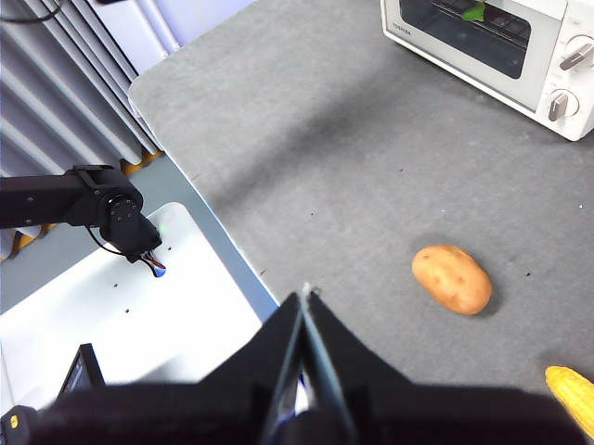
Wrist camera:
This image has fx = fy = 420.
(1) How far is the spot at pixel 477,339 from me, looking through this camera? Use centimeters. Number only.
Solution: 46.9
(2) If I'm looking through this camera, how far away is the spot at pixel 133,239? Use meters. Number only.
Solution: 0.583
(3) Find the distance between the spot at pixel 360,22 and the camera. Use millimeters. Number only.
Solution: 786
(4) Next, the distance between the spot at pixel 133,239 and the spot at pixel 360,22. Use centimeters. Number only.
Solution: 56.3
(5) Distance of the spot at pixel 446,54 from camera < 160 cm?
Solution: yes
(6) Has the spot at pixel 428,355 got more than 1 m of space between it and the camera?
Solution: no
